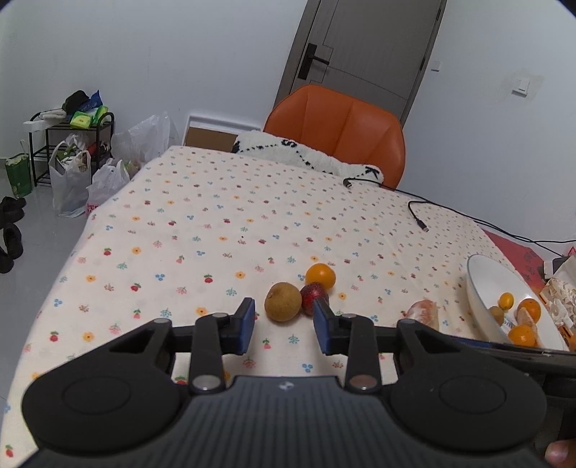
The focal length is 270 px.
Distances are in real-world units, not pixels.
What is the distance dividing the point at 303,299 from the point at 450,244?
1.133 ft

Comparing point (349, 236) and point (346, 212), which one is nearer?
point (349, 236)

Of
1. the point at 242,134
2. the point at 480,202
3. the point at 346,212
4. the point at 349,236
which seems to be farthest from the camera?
the point at 480,202

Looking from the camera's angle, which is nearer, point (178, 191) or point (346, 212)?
point (178, 191)

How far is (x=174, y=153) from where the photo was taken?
380 mm

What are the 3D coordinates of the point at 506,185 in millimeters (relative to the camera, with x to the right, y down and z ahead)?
(960, -242, 858)

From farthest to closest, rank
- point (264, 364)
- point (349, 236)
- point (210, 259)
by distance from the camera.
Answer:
1. point (349, 236)
2. point (210, 259)
3. point (264, 364)

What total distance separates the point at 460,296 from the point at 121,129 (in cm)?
187.7

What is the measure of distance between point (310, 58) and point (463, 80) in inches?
35.97

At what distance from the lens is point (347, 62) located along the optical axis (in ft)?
4.440

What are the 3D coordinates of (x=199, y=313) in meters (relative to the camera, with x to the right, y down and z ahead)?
(-0.059, 0.049, 0.173)

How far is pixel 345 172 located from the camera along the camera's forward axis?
802mm

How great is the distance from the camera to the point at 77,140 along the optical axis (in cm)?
115.0

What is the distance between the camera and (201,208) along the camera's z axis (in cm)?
27.7

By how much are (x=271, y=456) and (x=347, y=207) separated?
0.372m

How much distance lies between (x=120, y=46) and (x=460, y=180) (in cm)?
209.4

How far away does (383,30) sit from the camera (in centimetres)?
122.1

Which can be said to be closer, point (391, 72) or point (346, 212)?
point (346, 212)

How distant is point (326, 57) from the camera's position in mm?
1325

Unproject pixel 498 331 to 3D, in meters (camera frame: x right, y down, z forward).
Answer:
(0.204, 0.087, 0.187)

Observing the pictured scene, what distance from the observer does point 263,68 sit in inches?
52.84

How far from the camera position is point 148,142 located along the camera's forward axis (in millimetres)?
1248

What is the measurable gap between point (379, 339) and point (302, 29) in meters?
1.683
